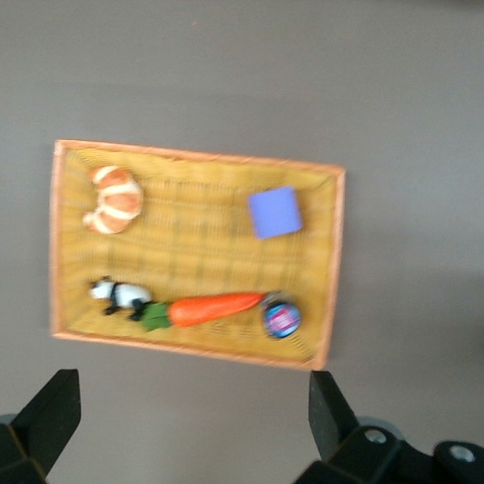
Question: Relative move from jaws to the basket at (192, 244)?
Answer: Left: 3.2 cm, up: 2.7 cm, forward: 43.9 cm.

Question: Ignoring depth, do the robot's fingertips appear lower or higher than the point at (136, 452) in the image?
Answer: Higher.

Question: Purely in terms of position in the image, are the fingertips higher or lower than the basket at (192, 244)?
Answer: Lower.

